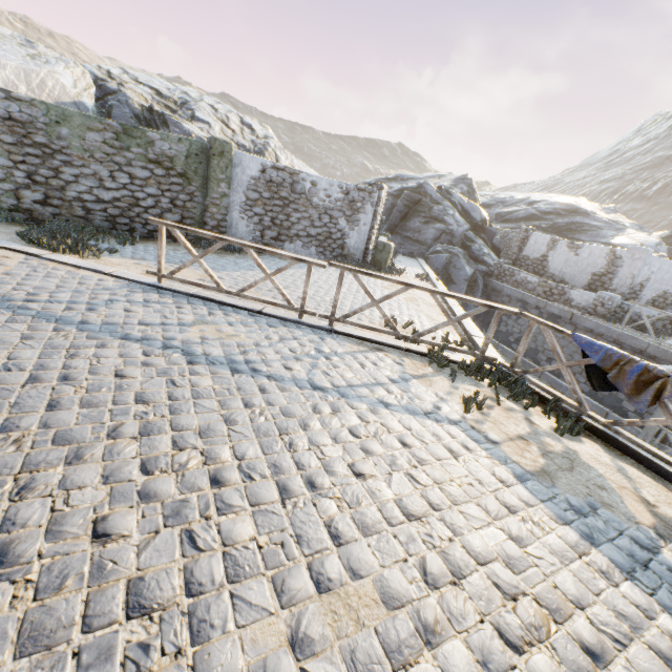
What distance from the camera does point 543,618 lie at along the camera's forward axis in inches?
90.7

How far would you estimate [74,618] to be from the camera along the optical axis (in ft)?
5.82

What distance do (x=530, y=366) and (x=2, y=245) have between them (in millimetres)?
19103

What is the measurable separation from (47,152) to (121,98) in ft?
15.1

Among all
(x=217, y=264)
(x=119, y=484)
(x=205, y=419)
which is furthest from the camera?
(x=217, y=264)

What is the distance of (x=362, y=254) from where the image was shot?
1392 cm

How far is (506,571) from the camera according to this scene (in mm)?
2570

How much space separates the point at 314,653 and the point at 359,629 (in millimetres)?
301

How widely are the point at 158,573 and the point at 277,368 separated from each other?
2838mm

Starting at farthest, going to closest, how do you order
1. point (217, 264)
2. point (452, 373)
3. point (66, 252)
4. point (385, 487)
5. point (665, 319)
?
point (665, 319) > point (217, 264) > point (66, 252) > point (452, 373) > point (385, 487)

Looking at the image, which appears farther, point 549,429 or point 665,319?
point 665,319

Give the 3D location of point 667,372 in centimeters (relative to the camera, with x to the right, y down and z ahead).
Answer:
(423, 46, 429)

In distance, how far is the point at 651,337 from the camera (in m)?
12.4

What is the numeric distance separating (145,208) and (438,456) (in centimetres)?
1052

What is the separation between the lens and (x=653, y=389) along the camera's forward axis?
4.32 meters

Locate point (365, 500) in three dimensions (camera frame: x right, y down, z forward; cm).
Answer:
(26, 142, 291)

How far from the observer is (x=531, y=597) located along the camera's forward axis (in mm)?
2422

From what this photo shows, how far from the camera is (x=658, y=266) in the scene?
14320 millimetres

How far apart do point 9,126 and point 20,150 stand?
51cm

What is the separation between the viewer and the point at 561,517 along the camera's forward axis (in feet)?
10.6

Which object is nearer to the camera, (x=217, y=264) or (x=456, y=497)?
(x=456, y=497)

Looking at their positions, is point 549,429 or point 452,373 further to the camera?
point 452,373

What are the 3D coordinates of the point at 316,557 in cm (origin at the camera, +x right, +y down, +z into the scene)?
(-14, 155, 236)
